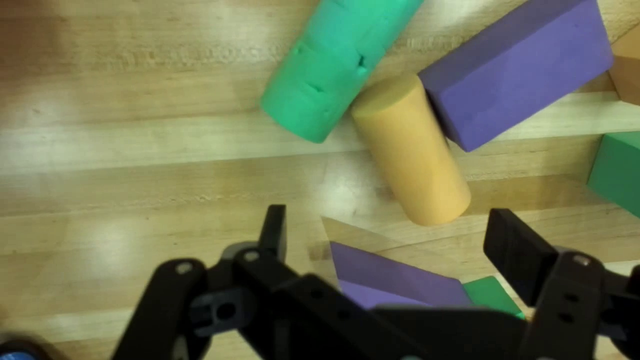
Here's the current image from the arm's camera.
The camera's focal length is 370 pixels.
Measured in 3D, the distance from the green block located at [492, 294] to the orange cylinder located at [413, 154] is 0.142 m.
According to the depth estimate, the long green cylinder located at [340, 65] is 0.156 m from the camera.
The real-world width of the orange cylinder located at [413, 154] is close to 0.035 m.
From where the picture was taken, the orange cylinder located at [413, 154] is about 0.175 m away.
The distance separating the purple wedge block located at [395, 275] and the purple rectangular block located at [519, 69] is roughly 0.138 m.
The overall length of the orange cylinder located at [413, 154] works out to 0.080 m.
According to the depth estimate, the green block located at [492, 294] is 0.254 m from the camera.
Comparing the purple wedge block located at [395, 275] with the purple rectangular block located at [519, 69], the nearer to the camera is the purple rectangular block.
